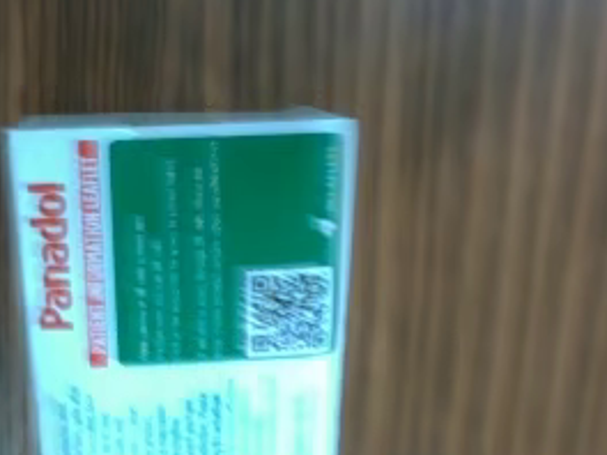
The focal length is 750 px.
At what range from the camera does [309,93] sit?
140mm

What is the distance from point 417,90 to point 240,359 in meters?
0.064

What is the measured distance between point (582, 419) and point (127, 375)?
0.110m

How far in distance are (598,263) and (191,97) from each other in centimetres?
9.1

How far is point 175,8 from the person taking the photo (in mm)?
129

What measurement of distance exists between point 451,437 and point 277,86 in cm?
8.3

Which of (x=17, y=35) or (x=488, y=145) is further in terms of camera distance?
(x=488, y=145)

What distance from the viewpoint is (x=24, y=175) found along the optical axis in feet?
0.319

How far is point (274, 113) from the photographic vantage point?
0.451 ft

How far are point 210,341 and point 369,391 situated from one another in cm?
5.5

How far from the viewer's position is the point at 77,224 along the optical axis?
10.1 cm

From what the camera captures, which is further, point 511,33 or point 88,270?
point 511,33

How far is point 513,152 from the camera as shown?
0.509 ft

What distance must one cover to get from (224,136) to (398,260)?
5.9cm

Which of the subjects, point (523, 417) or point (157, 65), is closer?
point (157, 65)

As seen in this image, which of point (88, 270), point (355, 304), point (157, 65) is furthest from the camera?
point (355, 304)

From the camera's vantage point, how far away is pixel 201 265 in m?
0.107

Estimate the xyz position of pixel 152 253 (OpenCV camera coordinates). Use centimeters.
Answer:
(-2.2, 0.4, 10.5)

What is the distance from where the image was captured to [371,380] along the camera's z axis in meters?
0.156

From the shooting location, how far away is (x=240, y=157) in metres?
0.105

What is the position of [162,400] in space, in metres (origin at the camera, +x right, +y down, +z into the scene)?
(-0.022, 0.027, 0.111)

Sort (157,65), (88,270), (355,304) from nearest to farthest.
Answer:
(88,270), (157,65), (355,304)

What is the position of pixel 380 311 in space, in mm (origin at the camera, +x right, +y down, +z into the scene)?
(15, 17, 153)
